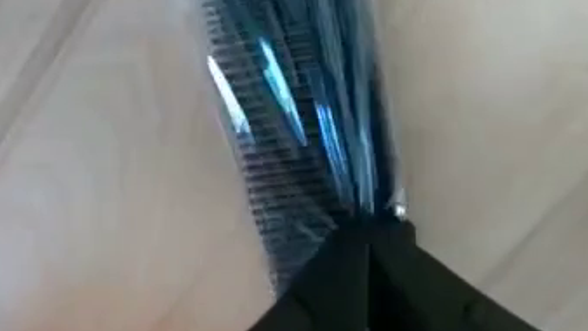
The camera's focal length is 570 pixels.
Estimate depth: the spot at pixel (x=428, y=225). The spot at pixel (x=428, y=225) sits about 11.4 centimetres away.
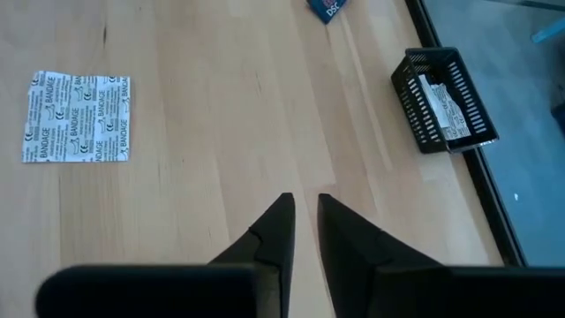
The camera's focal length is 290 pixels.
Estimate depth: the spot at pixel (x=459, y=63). The spot at pixel (x=459, y=63) sits about 43.4 centimetres away.
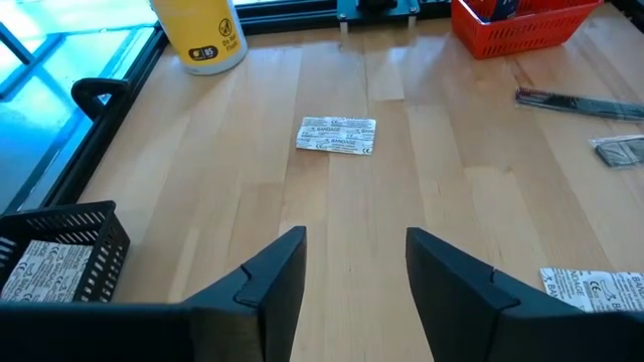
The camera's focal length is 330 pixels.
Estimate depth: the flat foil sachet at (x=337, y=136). The flat foil sachet at (x=337, y=136) sits about 38.3 centimetres away.
